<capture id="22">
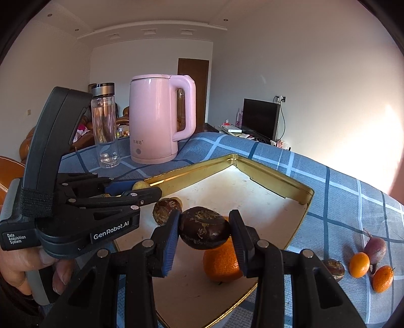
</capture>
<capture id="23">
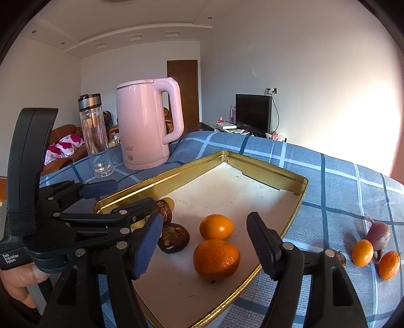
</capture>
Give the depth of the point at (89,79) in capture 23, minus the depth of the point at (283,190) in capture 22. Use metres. 2.432 m
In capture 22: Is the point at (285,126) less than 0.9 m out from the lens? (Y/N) N
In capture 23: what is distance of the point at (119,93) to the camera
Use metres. approximately 0.305 m
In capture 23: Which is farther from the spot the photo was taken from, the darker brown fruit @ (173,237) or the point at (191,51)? the point at (191,51)
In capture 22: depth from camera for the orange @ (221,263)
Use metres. approximately 0.121 m
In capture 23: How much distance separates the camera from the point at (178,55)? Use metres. approximately 3.366 m
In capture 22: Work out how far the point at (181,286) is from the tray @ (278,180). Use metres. approximately 0.249 m
